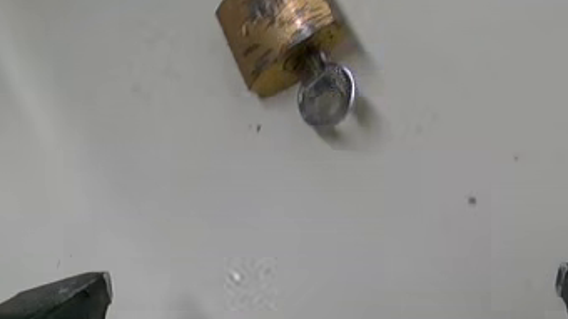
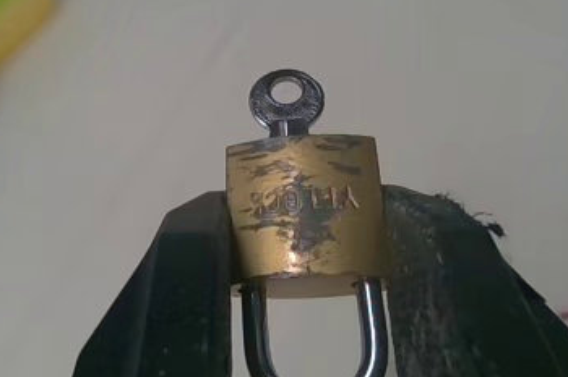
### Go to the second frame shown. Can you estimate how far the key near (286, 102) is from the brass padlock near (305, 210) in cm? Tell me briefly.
The distance of the brass padlock near (305, 210) from the key near (286, 102) is about 2.1 cm.

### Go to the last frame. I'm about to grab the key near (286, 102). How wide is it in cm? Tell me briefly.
Side to side, the width of the key near (286, 102) is about 1.2 cm.

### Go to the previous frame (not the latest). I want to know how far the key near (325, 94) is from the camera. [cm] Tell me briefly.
The key near (325, 94) has a depth from the camera of 13.6 cm.

